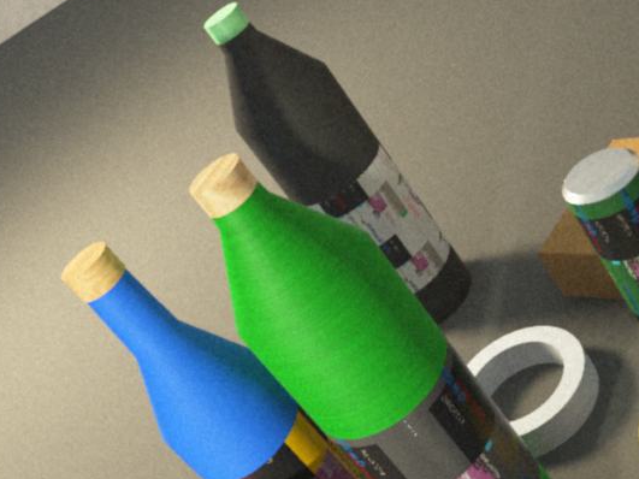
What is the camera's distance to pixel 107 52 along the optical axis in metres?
2.655

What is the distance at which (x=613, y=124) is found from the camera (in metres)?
0.912

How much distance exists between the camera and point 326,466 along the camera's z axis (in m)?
0.591

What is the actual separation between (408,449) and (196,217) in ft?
2.872

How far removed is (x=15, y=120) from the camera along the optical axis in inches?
105.88

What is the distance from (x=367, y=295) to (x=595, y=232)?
206 millimetres

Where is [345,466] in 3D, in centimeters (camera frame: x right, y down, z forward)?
(1.7, 14.2, 60.8)

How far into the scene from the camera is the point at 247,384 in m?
0.559

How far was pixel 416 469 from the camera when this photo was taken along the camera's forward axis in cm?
53.1

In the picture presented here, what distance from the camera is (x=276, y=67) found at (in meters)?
0.737

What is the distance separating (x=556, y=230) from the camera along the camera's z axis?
29.55 inches

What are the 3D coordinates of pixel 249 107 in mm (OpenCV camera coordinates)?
(-53, -100, 744)

